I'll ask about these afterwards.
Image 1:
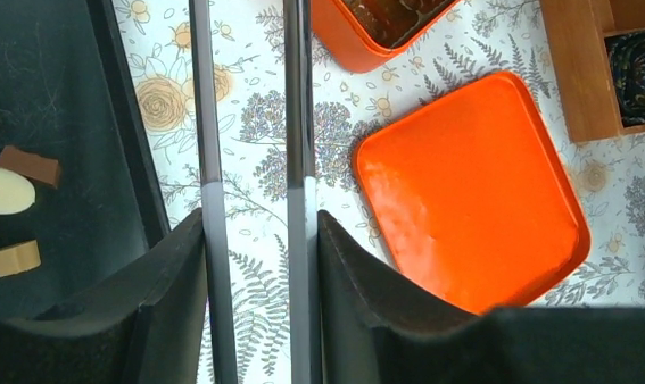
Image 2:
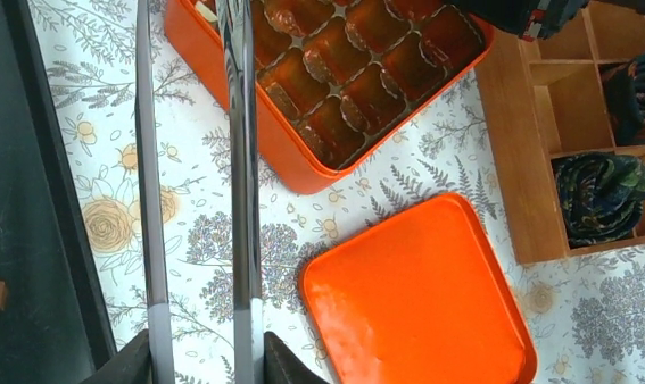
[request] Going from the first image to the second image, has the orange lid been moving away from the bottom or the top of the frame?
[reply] The top.
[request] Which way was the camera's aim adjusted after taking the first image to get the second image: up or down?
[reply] Up.
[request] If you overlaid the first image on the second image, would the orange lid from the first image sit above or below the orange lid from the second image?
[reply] Above.
